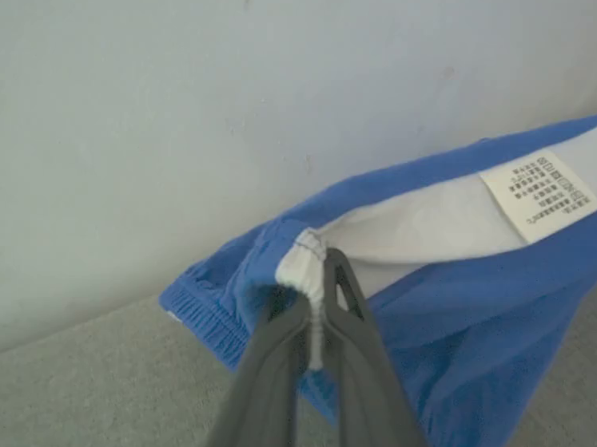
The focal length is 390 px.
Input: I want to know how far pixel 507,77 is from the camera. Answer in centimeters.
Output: 35.0 cm.
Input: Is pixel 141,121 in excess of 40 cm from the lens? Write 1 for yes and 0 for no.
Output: 0
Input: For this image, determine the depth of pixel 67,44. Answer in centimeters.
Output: 21.6 cm.
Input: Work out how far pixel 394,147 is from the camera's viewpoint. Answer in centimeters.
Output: 35.9 cm.
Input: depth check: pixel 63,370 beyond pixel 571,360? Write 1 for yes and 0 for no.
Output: 1
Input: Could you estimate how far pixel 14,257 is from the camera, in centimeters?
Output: 29.2 cm.
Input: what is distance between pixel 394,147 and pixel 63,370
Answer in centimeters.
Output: 29.7 cm.
